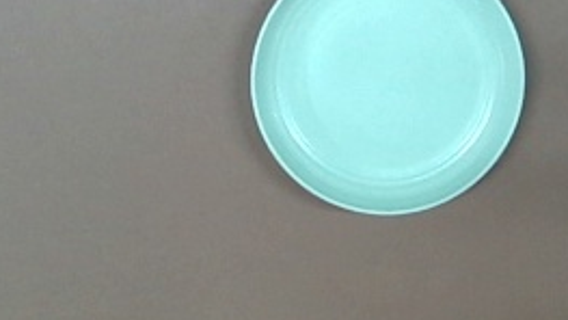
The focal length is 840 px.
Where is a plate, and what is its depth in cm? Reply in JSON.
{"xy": [387, 68], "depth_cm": 63.4}
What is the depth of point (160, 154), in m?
0.651
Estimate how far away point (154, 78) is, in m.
0.641
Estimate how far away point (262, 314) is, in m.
0.672
